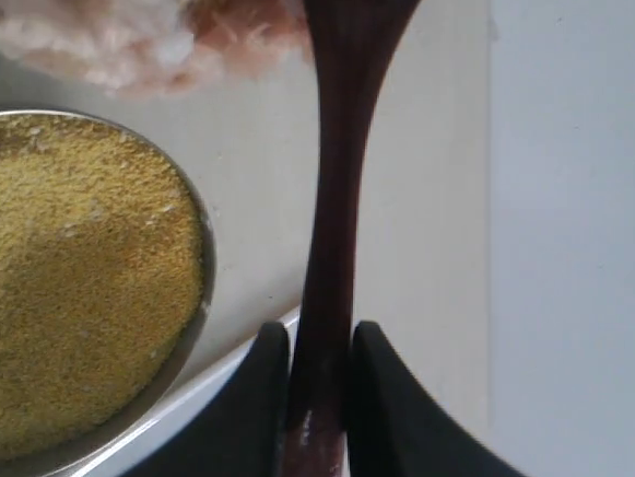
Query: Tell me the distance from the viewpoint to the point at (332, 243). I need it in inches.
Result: About 4.0in
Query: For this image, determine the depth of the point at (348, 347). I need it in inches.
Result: About 4.2in
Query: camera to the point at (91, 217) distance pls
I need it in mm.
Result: About 229mm
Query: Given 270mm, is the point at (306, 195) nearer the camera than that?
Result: No
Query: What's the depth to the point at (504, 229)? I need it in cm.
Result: About 60.6cm
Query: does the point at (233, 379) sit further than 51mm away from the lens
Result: Yes
